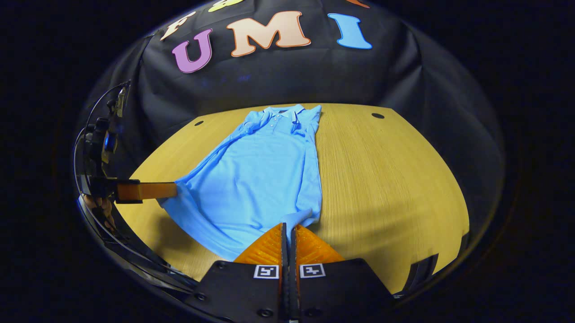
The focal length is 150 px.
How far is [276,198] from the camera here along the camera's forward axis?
0.239 m

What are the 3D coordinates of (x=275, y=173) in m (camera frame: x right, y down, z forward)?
(-0.025, 0.019, 0.284)

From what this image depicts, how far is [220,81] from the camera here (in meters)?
0.531

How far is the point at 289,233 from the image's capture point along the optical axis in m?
0.118

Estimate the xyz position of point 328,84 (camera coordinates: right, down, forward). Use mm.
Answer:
(183, -418, 535)

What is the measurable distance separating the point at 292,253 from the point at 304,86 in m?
0.676

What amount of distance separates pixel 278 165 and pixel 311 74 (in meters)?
0.516

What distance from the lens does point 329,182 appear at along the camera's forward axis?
9.79 inches

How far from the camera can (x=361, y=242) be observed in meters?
0.153

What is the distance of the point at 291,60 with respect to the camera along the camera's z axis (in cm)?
46.2

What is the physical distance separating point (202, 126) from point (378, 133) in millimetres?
702

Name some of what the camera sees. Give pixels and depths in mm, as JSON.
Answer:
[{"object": "shirt", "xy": [265, 175], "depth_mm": 284}]

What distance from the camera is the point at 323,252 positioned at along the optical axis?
85mm

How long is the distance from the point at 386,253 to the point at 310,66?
2.370ft

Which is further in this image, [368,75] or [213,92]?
[213,92]

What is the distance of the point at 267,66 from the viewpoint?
19.26 inches

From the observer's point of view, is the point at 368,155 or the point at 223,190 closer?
the point at 223,190
